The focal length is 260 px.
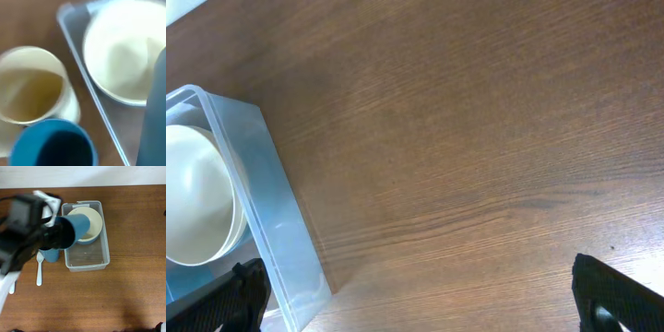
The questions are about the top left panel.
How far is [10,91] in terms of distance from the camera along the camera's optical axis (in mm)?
361

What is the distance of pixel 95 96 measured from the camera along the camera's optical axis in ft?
1.473

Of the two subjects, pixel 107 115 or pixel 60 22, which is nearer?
pixel 60 22

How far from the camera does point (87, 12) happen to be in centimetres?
42.4

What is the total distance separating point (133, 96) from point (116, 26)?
130 mm

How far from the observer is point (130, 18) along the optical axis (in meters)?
0.436

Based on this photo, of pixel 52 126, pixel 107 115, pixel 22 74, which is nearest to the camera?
pixel 52 126

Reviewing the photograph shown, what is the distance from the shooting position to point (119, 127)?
446 mm

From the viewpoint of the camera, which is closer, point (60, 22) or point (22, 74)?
point (22, 74)

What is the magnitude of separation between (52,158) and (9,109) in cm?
10.3

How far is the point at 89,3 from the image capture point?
1.386 feet

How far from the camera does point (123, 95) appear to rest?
0.393m

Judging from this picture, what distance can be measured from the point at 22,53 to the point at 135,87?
19.3 cm

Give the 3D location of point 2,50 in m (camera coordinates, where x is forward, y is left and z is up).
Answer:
(0.528, 0.146, 0.059)

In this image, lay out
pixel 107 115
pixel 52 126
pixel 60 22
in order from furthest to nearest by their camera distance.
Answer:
1. pixel 107 115
2. pixel 60 22
3. pixel 52 126

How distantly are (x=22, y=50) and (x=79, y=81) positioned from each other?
6.75 inches

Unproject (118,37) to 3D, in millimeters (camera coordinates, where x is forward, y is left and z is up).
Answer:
(460, -63, 80)

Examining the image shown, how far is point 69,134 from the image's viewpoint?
0.359 meters

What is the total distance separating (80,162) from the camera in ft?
1.351

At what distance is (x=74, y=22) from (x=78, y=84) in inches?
4.50

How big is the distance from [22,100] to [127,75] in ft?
0.572

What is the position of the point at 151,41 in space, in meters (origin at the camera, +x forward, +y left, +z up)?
(0.452, -0.121, 0.074)
